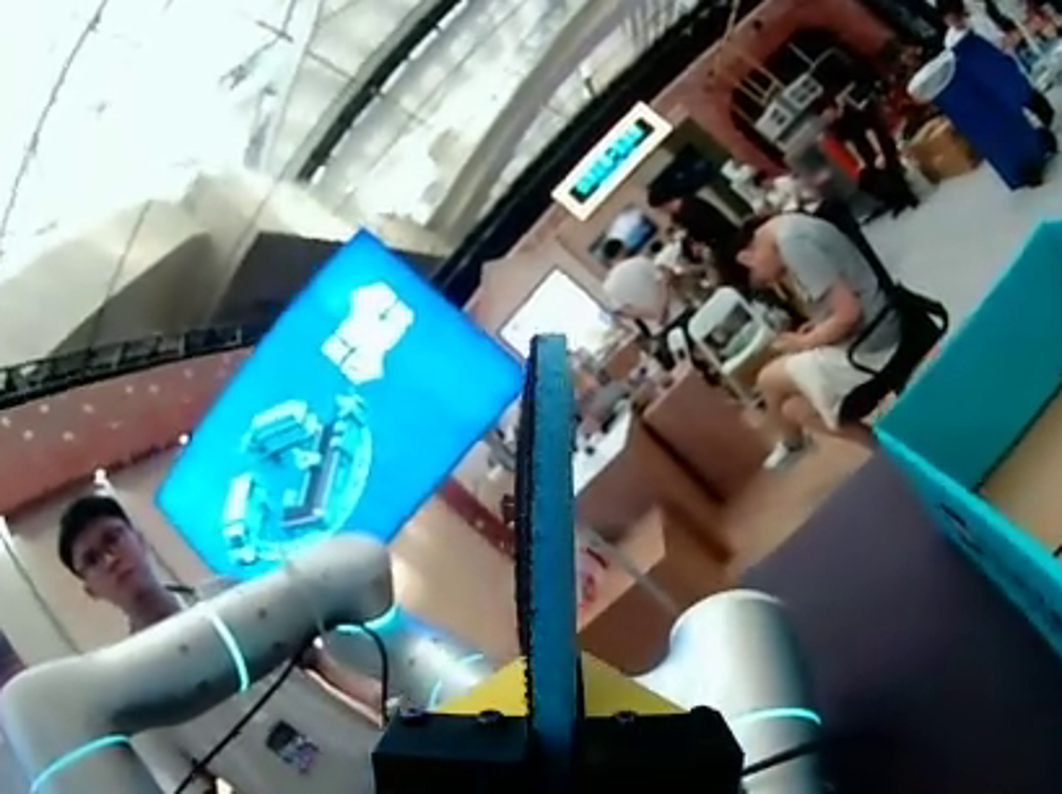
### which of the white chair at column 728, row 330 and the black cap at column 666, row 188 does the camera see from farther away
The black cap.

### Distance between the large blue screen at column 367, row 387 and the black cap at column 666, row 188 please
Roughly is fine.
585 cm.

